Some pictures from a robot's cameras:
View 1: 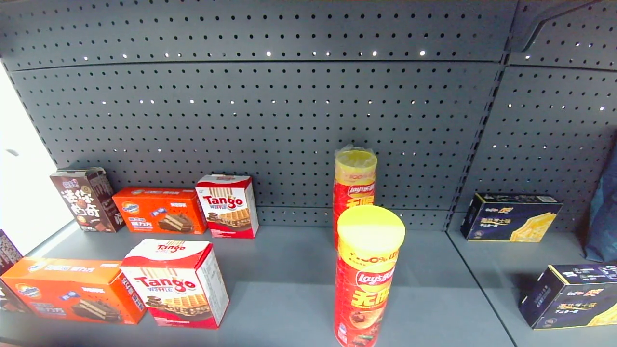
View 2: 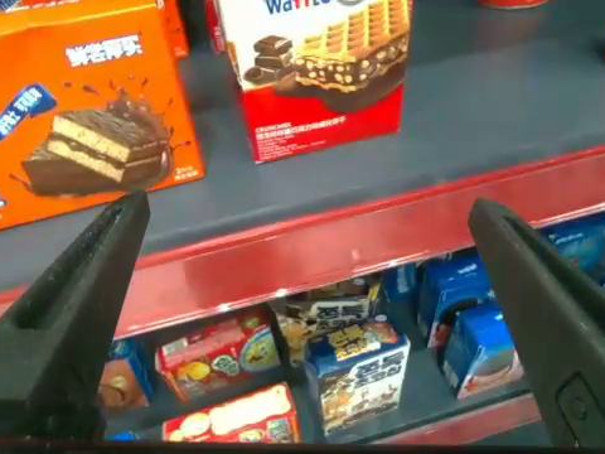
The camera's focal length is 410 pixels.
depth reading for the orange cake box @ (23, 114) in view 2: 19.4 centimetres
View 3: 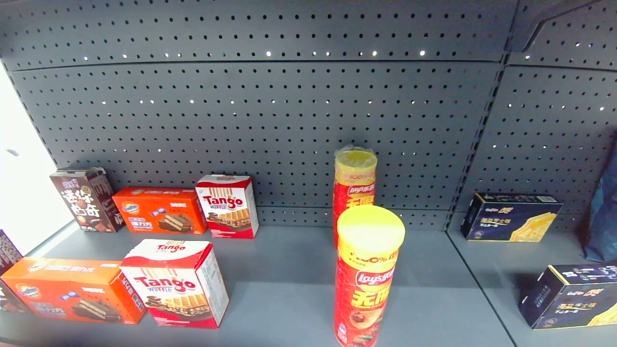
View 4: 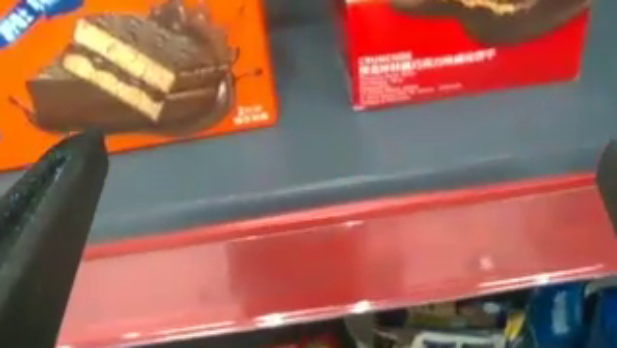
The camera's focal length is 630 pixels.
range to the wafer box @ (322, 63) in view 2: 22.8 centimetres
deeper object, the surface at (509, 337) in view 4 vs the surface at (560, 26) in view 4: the surface at (509, 337) in view 4
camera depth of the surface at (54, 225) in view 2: 22.8 centimetres
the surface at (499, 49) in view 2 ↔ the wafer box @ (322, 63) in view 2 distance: 21.1 centimetres
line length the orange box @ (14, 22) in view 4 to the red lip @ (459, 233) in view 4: 17.1 centimetres
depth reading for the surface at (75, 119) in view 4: 25.0 centimetres
